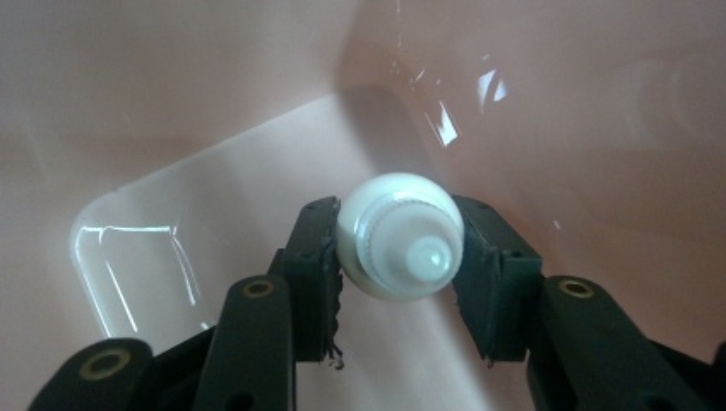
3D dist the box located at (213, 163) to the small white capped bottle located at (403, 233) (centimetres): 10
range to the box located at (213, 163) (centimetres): 15
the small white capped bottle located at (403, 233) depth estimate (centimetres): 8
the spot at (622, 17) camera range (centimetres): 16
